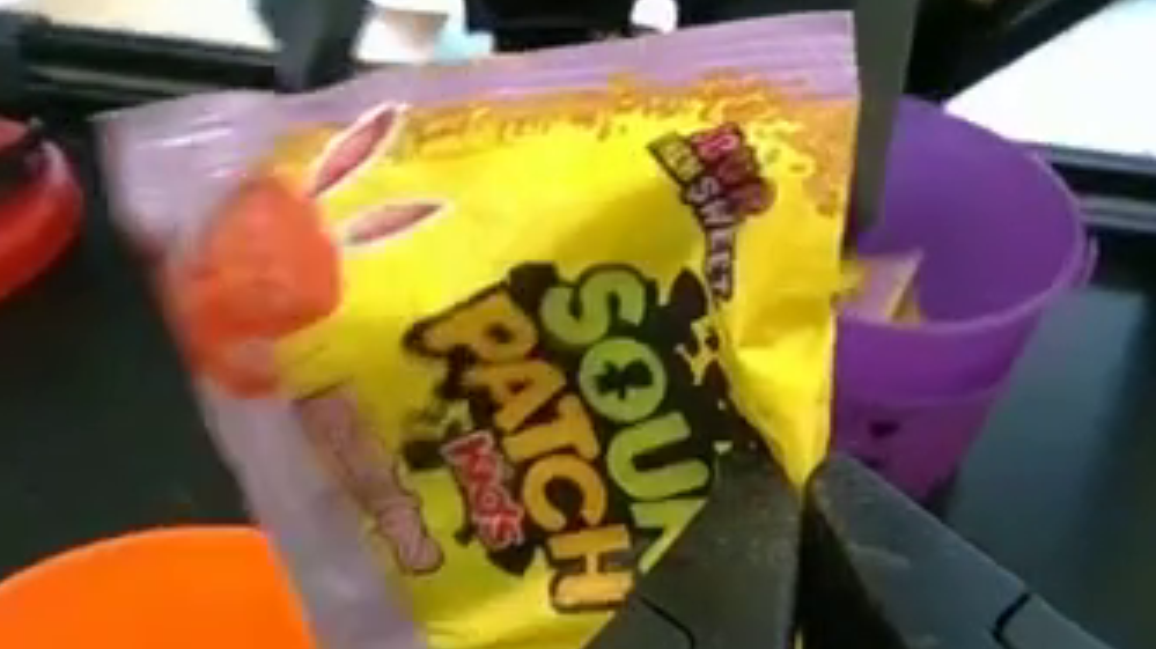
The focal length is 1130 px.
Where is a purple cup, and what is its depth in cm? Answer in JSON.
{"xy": [977, 203], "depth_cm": 45.6}
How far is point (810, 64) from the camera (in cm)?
10.4
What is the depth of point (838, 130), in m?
0.103
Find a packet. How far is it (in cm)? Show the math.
Location: (491, 255)
Edge pixels: (210, 422), (832, 339)
Span in pixels = √((832 - 210)² + (422 - 339)²) = 628 px
Actual span ≈ 6.1 cm
Distance from the camera = focal length × actual span / span in pixels = 1130 × 6.1 / 628 = 11.0 cm
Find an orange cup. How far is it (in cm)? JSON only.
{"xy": [144, 629], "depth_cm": 29.7}
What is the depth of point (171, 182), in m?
0.107
